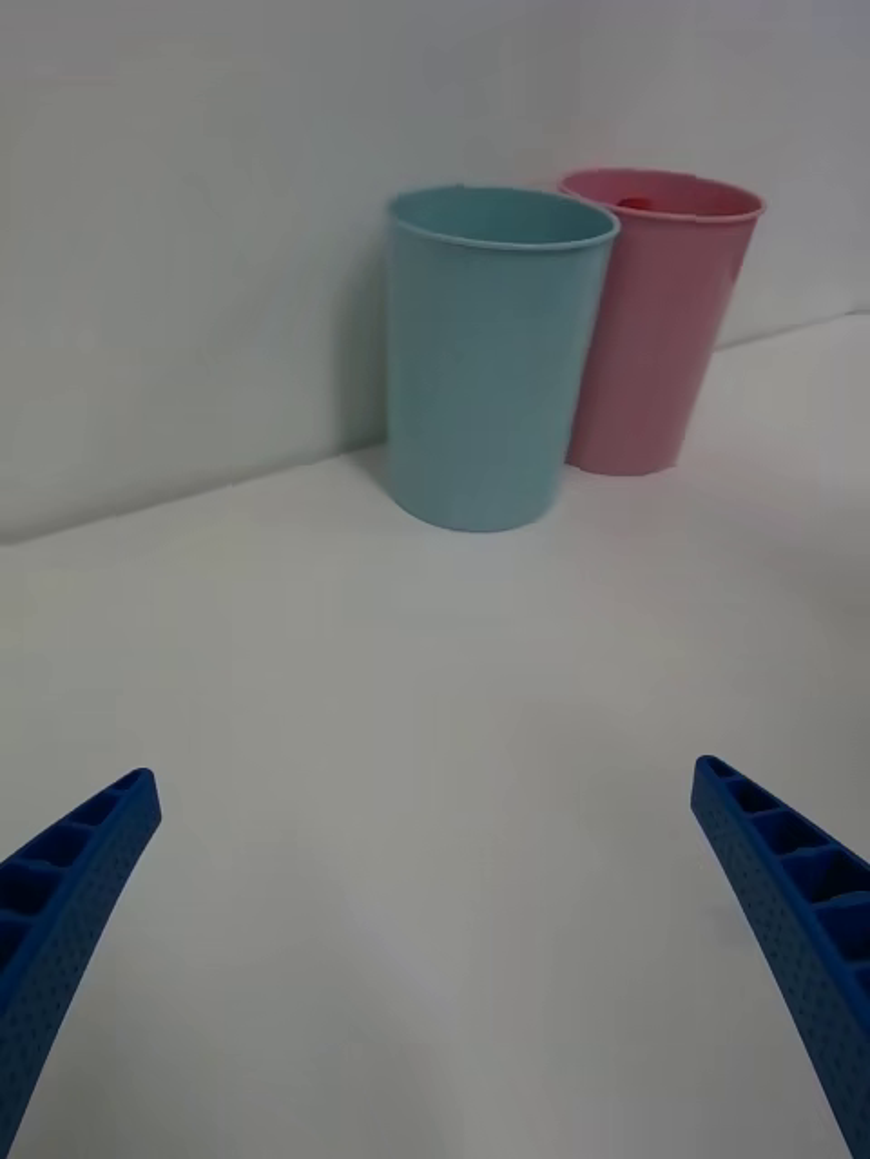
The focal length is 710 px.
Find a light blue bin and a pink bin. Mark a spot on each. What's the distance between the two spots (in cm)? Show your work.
Light blue bin: at (490, 323), depth ≈ 45.5 cm
Pink bin: at (675, 263), depth ≈ 51.7 cm
Offset across the image ≈ 15.6 cm
Depth offset = 51.7 - 45.5 = 6.2 cm
Total distance = √(offset across the image² + depth offset²) = √(15.6² + 6.2²) = 16.8 cm
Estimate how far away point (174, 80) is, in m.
0.430
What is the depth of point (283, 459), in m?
0.627
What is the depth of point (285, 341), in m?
0.567
